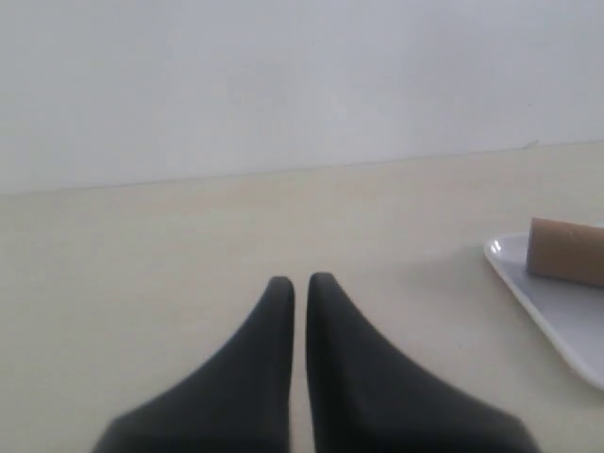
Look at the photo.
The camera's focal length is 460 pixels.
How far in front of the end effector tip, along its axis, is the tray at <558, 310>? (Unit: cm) 23.4cm
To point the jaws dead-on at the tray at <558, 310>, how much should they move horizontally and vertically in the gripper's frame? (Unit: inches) Right: 8.4in; down: 5.8in
